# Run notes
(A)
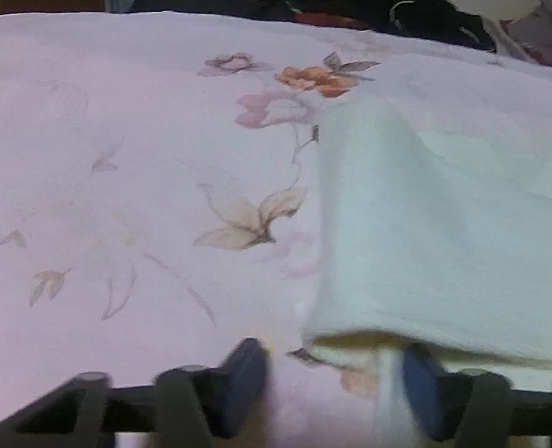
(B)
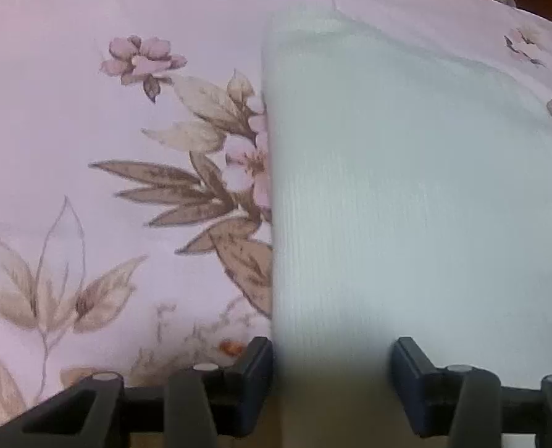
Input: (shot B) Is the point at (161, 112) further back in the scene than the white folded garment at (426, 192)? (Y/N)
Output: Y
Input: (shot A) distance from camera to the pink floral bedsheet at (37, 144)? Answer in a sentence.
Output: The photo places the pink floral bedsheet at (37, 144) at a depth of 263 mm.
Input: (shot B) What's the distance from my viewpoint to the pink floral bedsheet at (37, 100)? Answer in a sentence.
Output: Seen from the camera, the pink floral bedsheet at (37, 100) lies at a depth of 211 mm.
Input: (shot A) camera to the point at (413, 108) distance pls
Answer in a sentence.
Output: The z-distance from the camera to the point at (413, 108) is 298 mm.
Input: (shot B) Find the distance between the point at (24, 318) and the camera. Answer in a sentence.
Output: The range from the camera to the point at (24, 318) is 143 mm.
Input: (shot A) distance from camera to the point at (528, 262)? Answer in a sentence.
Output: The distance from the camera to the point at (528, 262) is 192 mm.
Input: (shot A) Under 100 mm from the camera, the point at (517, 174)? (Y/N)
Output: N
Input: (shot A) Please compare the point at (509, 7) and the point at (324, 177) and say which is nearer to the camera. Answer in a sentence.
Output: Of the point at (509, 7) and the point at (324, 177), the one in front from the camera's view is the point at (324, 177).
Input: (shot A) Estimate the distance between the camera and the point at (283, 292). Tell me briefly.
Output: The depth at the point at (283, 292) is 183 mm.
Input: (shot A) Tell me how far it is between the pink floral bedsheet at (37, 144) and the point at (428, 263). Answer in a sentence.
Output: Measured point to point, the pink floral bedsheet at (37, 144) and the point at (428, 263) are 240 mm apart.
